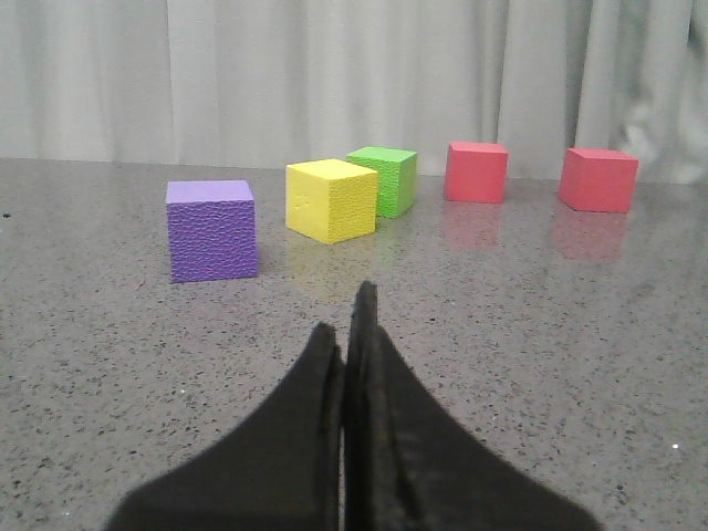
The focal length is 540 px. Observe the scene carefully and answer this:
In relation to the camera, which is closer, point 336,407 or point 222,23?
point 336,407

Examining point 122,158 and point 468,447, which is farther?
point 122,158

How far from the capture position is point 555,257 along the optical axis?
1.565 feet

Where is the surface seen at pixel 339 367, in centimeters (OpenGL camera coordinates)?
(-0.3, -2.7, -11.4)

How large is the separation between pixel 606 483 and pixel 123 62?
27.89 inches

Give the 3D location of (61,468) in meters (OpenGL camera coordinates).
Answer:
(-0.120, -0.093, -0.223)

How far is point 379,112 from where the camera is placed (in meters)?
0.74

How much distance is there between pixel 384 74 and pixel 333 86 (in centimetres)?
6.9

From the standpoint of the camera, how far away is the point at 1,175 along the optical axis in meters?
0.65

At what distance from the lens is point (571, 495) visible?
221 millimetres

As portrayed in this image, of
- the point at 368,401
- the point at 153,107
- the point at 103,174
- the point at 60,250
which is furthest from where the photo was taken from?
the point at 153,107

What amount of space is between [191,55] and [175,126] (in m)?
0.10

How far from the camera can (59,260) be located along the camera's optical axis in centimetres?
42.2

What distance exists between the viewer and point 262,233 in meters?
0.50

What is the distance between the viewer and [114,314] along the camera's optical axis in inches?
13.57

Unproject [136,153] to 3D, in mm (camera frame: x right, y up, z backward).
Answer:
(-299, 120, -746)

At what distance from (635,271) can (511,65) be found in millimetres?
357

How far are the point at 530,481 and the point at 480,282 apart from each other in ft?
1.18

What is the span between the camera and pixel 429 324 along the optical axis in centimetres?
35.0

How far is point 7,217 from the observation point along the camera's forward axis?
0.51 meters

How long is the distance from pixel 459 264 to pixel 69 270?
0.988ft

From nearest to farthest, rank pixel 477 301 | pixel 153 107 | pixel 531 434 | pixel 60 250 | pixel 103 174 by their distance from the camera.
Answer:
pixel 531 434 → pixel 477 301 → pixel 60 250 → pixel 103 174 → pixel 153 107

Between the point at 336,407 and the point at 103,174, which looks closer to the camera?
the point at 336,407
